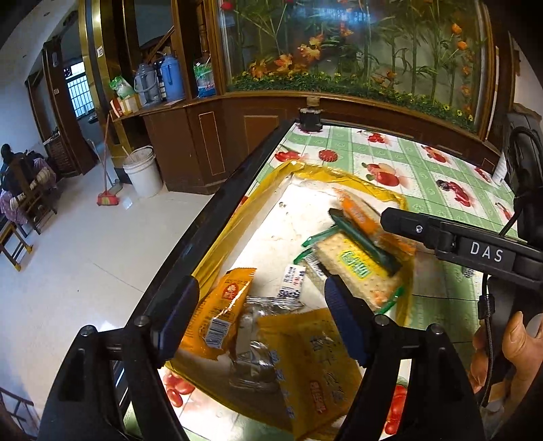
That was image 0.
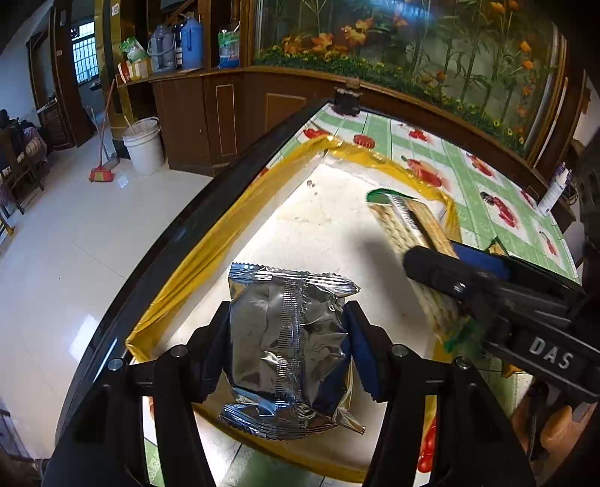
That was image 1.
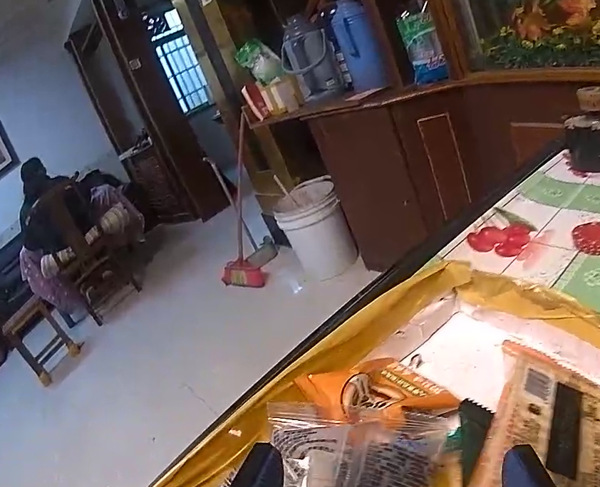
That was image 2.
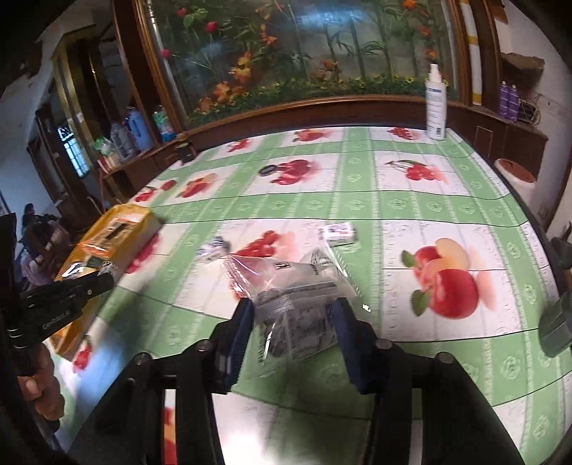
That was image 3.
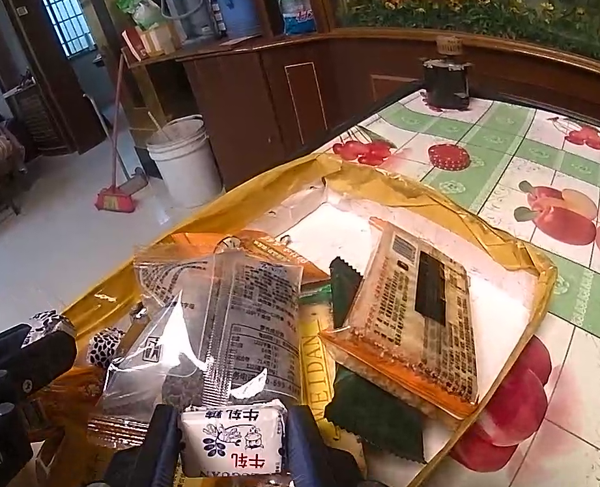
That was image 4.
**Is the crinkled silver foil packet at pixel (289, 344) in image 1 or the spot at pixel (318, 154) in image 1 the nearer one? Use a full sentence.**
Depth-wise, of the crinkled silver foil packet at pixel (289, 344) in image 1 and the spot at pixel (318, 154) in image 1, the nearer is the crinkled silver foil packet at pixel (289, 344) in image 1.

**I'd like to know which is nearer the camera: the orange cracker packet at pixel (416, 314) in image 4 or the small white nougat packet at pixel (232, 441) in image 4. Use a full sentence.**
Looking at the orange cracker packet at pixel (416, 314) in image 4 and the small white nougat packet at pixel (232, 441) in image 4, the camera sits closer to the small white nougat packet.

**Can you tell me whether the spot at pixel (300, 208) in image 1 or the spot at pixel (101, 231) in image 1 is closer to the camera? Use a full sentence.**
Looking at the spot at pixel (300, 208) in image 1 and the spot at pixel (101, 231) in image 1, what sits nearer the lens is the spot at pixel (300, 208) in image 1.

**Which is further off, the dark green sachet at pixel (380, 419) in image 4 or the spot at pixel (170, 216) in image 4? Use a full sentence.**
Out of the dark green sachet at pixel (380, 419) in image 4 and the spot at pixel (170, 216) in image 4, the one further from the camera is the spot at pixel (170, 216) in image 4.

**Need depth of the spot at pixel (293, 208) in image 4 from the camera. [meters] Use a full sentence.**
From the lens, the spot at pixel (293, 208) in image 4 is about 0.290 m away.

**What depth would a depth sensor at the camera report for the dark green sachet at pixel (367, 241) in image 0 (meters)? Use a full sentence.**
The camera is separated from the dark green sachet at pixel (367, 241) in image 0 by 0.180 m.

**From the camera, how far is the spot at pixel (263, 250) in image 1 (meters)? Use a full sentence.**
The distance from the camera to the spot at pixel (263, 250) in image 1 is 0.202 m.

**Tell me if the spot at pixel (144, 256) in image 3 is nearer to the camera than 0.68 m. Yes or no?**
yes

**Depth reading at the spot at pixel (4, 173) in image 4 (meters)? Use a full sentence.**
From where the picture was taken, the spot at pixel (4, 173) in image 4 is about 2.509 m away.

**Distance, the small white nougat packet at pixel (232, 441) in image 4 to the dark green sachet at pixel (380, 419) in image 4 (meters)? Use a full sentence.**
Going straight from the small white nougat packet at pixel (232, 441) in image 4 to the dark green sachet at pixel (380, 419) in image 4 covers 0.057 m.

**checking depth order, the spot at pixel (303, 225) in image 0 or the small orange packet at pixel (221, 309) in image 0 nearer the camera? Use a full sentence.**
Weighing the spot at pixel (303, 225) in image 0 against the small orange packet at pixel (221, 309) in image 0 for camera distance, the nearer is the small orange packet at pixel (221, 309) in image 0.

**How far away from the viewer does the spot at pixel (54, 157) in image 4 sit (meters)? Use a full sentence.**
The picture puts the spot at pixel (54, 157) in image 4 at a depth of 3.445 m.

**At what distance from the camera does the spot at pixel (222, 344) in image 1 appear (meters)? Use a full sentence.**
Seen from the camera, the spot at pixel (222, 344) in image 1 lies at a depth of 0.089 m.

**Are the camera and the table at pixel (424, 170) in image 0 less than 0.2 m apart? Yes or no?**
no

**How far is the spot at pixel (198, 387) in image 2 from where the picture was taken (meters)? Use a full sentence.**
The z-distance from the camera to the spot at pixel (198, 387) in image 2 is 1.715 m.

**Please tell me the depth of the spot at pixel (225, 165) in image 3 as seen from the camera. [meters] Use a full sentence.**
From where the picture was taken, the spot at pixel (225, 165) in image 3 is about 0.457 m away.

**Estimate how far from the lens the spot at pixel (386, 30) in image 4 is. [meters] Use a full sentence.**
The distance between the lens and the spot at pixel (386, 30) in image 4 is 1.124 m.

